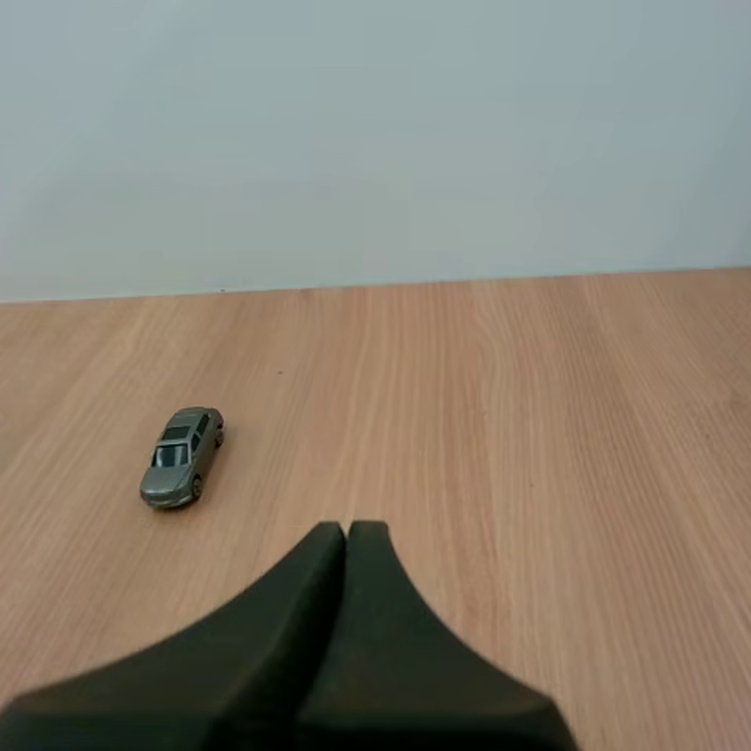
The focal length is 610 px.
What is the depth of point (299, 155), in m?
0.43
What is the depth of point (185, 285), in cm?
49.0
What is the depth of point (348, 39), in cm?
38.3
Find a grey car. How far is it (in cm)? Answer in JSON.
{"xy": [191, 437], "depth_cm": 31.1}
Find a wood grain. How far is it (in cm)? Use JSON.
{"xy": [640, 477], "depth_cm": 29.5}
